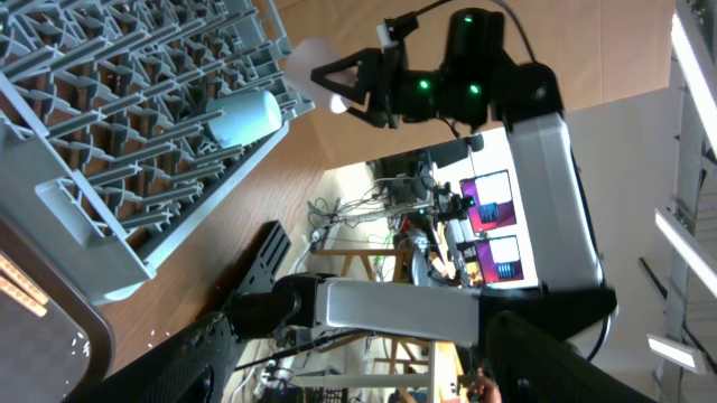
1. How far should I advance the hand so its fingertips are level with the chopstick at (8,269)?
6.8 in
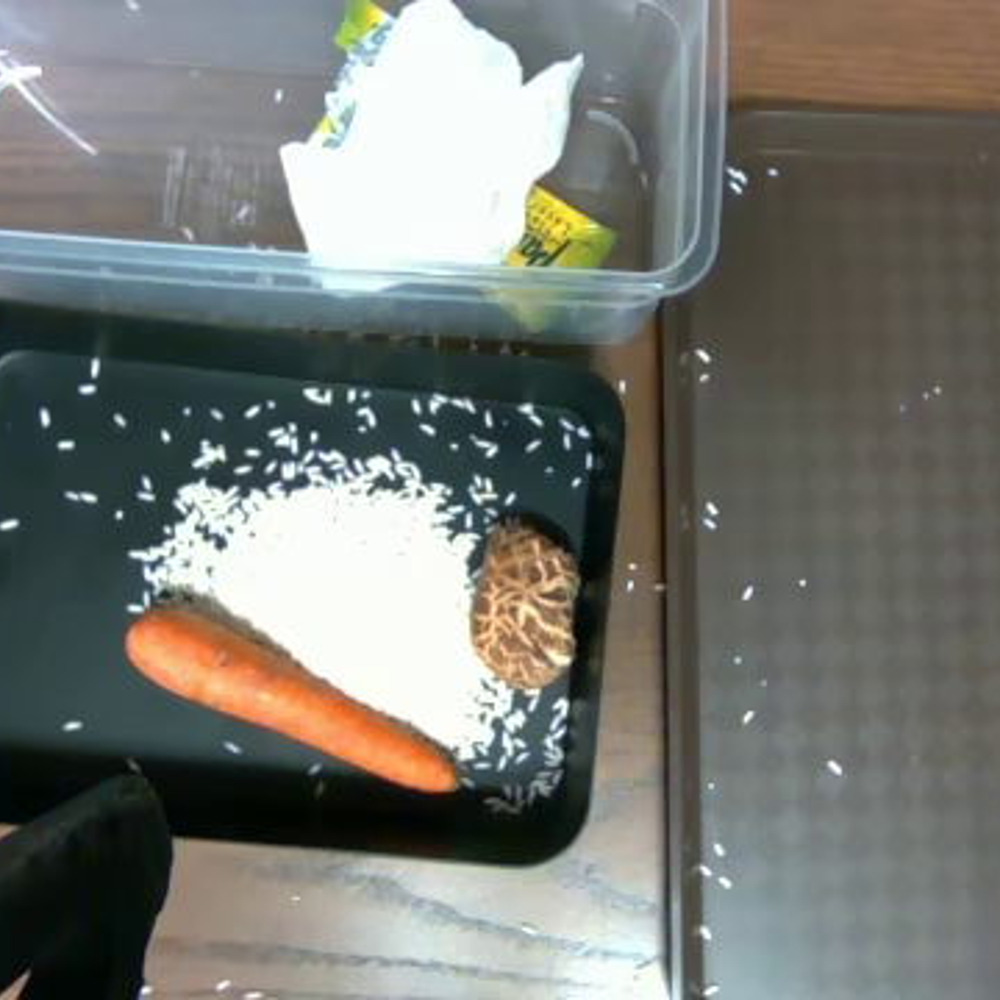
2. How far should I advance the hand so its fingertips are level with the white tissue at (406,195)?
11.3 in
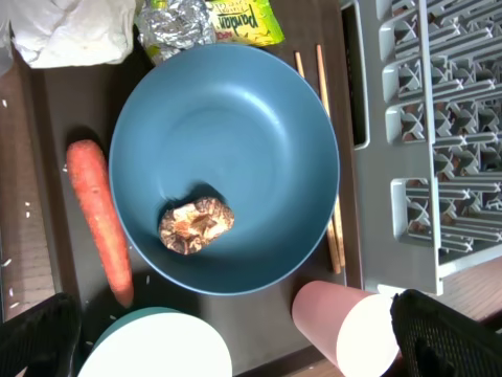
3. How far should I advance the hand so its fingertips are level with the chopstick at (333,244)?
9.2 in
